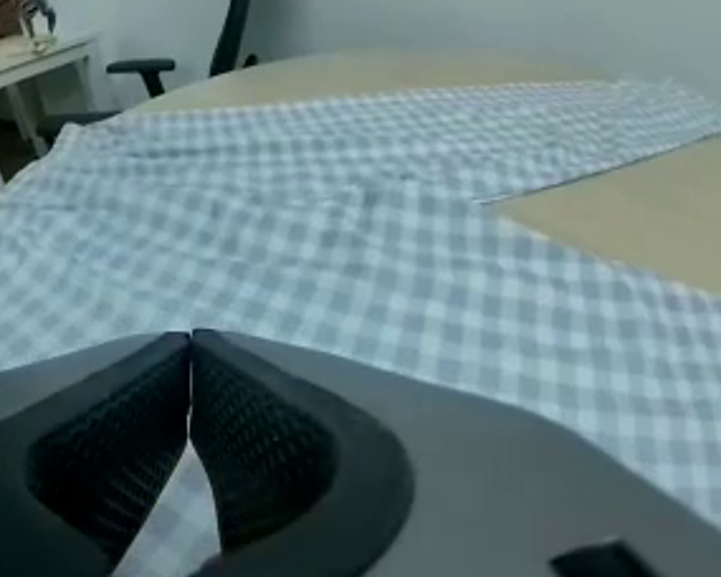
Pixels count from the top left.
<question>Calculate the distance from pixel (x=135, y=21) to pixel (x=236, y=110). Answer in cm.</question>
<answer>about 111.1 cm</answer>
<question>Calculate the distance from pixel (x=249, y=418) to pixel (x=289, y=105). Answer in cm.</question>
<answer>about 42.3 cm</answer>
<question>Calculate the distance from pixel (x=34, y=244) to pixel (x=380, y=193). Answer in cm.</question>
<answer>about 26.3 cm</answer>
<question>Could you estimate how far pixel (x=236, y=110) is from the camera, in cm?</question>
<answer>about 40.8 cm</answer>
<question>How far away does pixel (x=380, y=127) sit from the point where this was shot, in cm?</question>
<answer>about 39.1 cm</answer>
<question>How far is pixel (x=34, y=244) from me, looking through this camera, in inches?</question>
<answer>about 8.5 in</answer>
